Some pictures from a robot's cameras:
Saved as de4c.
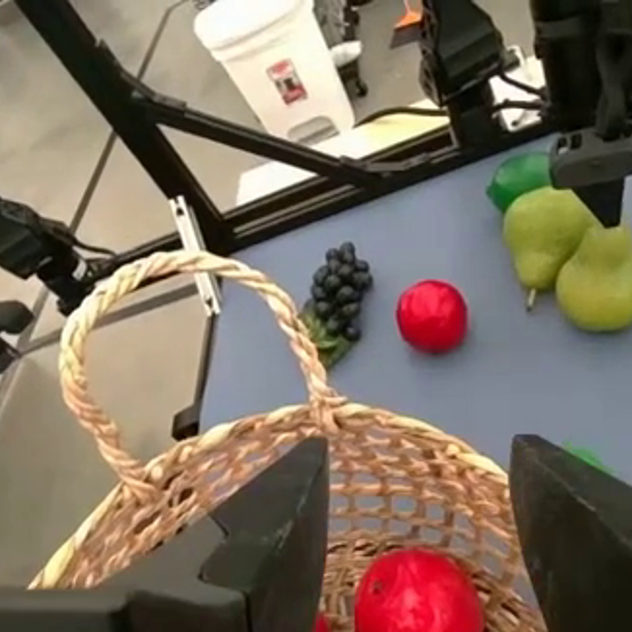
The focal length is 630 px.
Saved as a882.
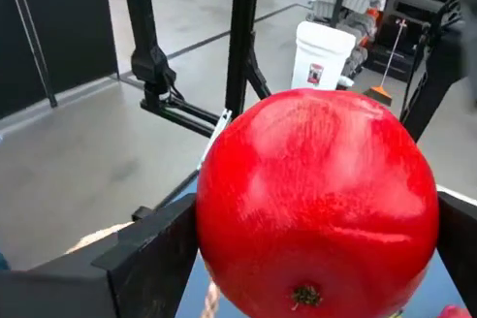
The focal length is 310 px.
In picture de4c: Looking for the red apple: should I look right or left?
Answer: right
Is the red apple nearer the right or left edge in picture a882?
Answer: right
